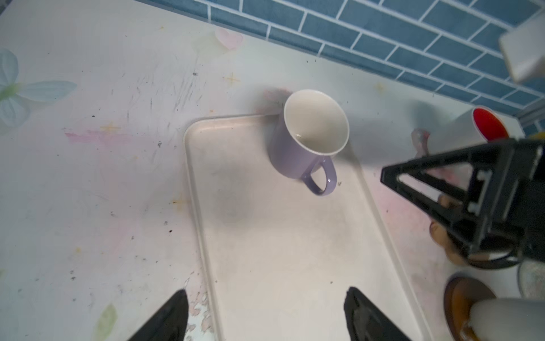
side offset from the fingertips to the tray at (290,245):
3.3 cm right
remaining stroke from the jaw tips to the tray:
13.5 cm
